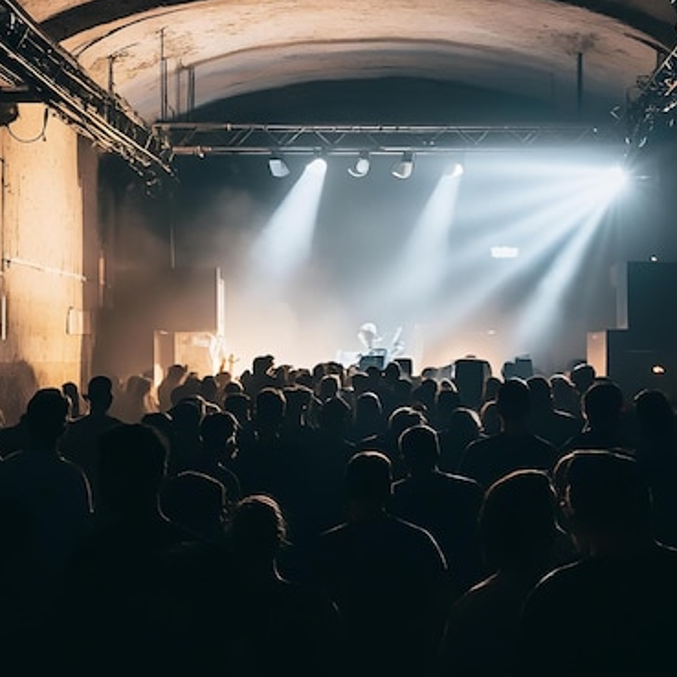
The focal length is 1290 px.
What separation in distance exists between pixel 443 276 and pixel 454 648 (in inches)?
1015

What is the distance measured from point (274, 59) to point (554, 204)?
9.61 m

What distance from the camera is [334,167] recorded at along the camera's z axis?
28.6 meters

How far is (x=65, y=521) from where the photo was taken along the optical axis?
6504 mm

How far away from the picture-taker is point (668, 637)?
2947 mm

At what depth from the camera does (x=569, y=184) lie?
2836 cm

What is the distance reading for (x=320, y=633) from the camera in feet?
13.0

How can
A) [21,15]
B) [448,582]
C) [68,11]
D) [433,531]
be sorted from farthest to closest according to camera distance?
[68,11], [21,15], [433,531], [448,582]

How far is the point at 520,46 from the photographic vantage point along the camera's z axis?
19.5m

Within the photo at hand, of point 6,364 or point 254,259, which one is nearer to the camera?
point 6,364

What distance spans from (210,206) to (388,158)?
4387mm

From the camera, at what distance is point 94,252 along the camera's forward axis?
2187 centimetres

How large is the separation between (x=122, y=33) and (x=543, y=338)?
13.8 m

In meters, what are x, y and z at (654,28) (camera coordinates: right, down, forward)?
(3.95, -3.88, 15.83)

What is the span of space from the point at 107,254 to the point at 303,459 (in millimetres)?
16408

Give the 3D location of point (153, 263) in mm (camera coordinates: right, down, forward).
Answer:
(-3611, -1472, 25147)

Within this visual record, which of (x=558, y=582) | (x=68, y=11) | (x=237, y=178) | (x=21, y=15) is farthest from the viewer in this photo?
(x=237, y=178)

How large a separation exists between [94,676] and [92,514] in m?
3.36

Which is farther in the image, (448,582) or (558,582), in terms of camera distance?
(448,582)

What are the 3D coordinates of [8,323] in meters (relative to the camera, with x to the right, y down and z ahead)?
(-4.04, -0.19, 15.89)

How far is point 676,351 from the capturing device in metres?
18.3

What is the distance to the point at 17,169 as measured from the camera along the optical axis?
1638cm
